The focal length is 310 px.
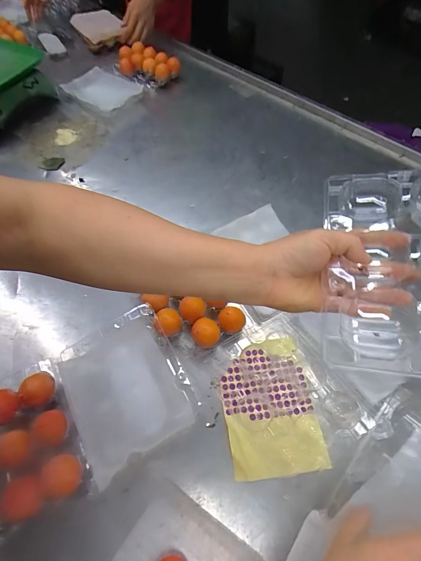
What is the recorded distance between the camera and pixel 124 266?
0.888ft

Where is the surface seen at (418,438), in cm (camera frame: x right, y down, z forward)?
(25.4, 19.3, 37.8)

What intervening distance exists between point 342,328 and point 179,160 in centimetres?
53.1

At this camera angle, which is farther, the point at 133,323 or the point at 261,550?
the point at 133,323

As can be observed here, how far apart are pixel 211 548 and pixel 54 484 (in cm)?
20.3

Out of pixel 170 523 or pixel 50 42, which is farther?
pixel 50 42

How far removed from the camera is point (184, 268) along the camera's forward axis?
273 mm

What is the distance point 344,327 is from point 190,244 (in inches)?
12.46

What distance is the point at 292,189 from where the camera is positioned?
719mm

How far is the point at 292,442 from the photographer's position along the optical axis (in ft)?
1.33

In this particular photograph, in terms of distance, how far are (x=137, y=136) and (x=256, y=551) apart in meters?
0.86

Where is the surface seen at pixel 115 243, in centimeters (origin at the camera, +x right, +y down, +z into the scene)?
(-8.1, -3.1, 26.3)

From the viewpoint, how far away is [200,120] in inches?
34.25

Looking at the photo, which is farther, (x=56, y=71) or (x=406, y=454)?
(x=56, y=71)

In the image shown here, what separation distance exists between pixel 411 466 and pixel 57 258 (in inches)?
17.96

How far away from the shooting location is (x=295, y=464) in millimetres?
402

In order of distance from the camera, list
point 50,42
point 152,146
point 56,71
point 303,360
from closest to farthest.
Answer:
point 303,360 → point 152,146 → point 56,71 → point 50,42

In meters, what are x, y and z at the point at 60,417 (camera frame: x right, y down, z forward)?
(-0.205, 0.187, 0.423)

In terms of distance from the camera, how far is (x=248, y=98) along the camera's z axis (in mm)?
897

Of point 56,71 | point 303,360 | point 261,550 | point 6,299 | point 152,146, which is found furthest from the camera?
point 56,71

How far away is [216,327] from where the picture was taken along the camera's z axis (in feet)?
1.55

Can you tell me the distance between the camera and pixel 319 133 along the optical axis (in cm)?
83.2

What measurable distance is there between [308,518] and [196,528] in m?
0.14
